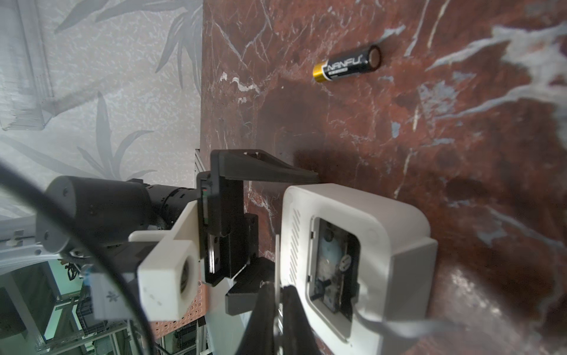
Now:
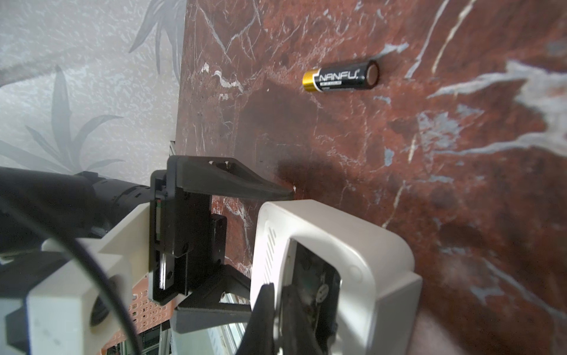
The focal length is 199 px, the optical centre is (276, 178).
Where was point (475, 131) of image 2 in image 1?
[469, 93]
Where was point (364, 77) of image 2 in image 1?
[367, 61]
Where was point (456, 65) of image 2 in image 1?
[449, 37]
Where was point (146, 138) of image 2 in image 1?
[174, 149]
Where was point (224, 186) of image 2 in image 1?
moved
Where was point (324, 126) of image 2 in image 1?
[335, 111]
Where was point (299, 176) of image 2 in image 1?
[316, 161]
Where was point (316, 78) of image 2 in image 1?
[325, 69]
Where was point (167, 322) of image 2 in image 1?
[203, 318]
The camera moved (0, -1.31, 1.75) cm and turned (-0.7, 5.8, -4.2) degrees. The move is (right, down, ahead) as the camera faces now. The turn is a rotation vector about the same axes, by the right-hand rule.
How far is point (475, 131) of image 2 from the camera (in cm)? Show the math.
In image 1: (469, 93)
Lens distortion: small
Corrected for the turn = (469, 93) rotated by (0.7, -5.8, 4.2) degrees = (439, 110)
Parallax in x = 439 − 475 = -36 px
Pixels from centre = 439 − 276 = 163 px
Depth = (focal length × move right − pixels from centre × move ahead) ÷ parallax = (199 × 0 − 163 × 1.75) ÷ (-36) = (0 − 285.25) ÷ (-36) = -285.25 ÷ (-36) = 7.9 cm
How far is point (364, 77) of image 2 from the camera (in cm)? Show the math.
In image 1: (367, 61)
Lens distortion: small, but non-square pixels can throw off triangulation
Depth ≈ 10.5 cm
